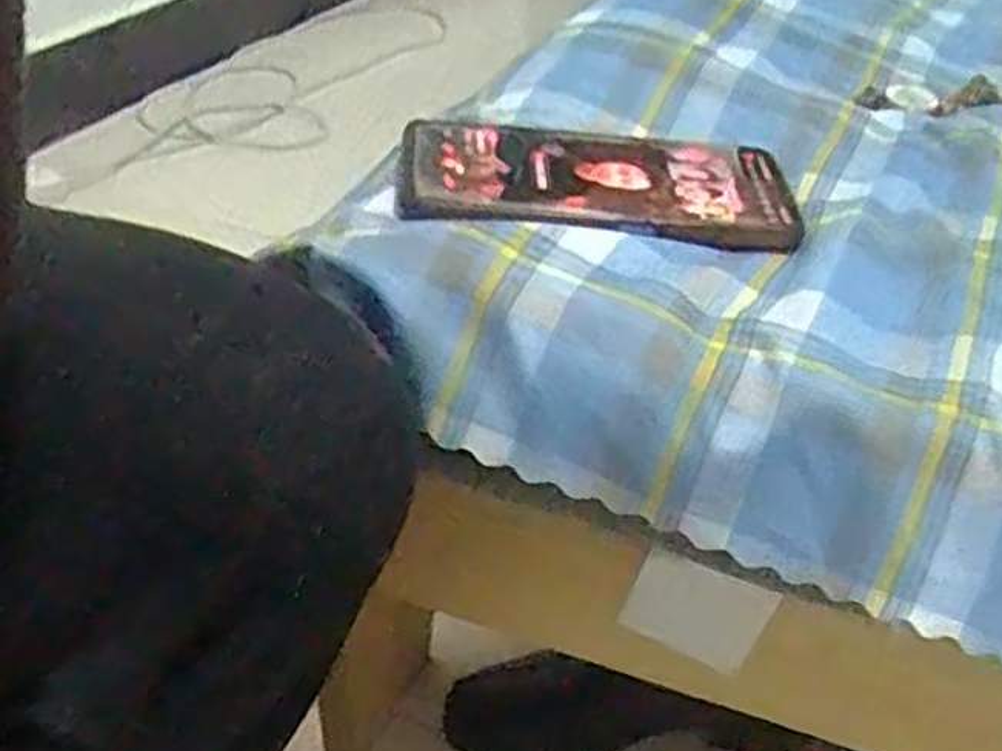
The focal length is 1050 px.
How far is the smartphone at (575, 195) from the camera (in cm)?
44.2
